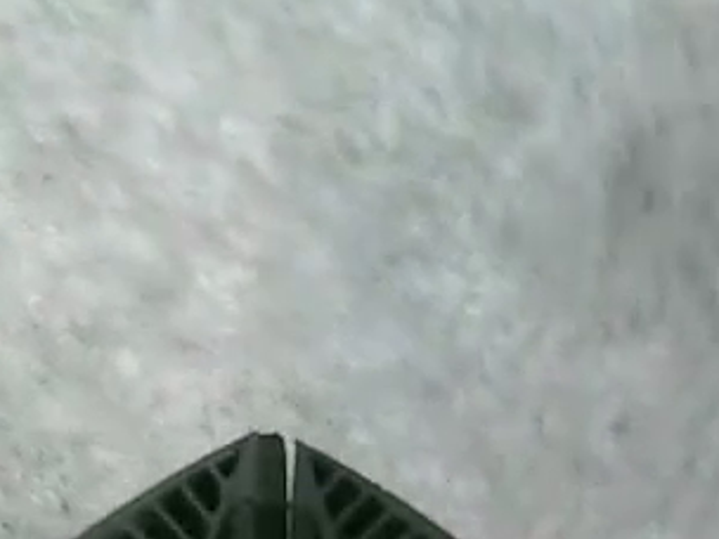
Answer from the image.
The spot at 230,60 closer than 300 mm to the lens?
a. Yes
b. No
a
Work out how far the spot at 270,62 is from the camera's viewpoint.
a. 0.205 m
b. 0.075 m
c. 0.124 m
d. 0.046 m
a
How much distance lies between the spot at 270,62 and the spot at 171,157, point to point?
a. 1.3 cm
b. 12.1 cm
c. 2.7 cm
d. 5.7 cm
c
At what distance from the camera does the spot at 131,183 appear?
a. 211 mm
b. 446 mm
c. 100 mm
a
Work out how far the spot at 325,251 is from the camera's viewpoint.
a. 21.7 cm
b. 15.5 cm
a
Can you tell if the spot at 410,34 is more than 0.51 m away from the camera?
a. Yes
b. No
b
